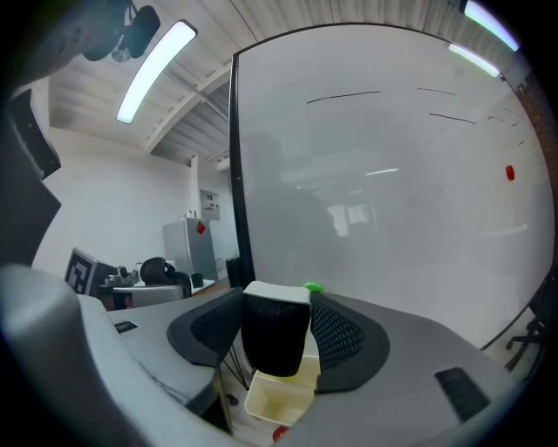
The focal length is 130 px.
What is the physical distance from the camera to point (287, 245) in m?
0.202

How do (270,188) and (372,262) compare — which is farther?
(270,188)

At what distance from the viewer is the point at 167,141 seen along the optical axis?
219.0 cm

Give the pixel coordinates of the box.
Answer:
[281,397]

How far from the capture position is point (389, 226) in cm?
15.2

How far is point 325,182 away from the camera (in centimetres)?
18.2

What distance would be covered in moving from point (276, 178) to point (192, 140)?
352.2 centimetres

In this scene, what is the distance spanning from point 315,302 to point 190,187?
3.806 metres

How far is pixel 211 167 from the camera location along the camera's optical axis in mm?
3394

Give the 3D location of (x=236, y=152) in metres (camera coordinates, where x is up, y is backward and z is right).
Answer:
(0.150, -0.252, -0.087)

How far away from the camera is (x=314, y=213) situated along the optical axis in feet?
0.613

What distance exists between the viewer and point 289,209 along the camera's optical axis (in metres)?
0.200

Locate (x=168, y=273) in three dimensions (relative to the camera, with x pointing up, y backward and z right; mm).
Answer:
(-390, -809, -846)

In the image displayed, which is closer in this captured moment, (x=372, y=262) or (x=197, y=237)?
(x=372, y=262)

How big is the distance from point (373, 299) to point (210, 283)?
175.4 cm

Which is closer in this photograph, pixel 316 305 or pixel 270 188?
pixel 316 305

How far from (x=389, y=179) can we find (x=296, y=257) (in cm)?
18.1

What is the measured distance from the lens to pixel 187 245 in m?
1.980
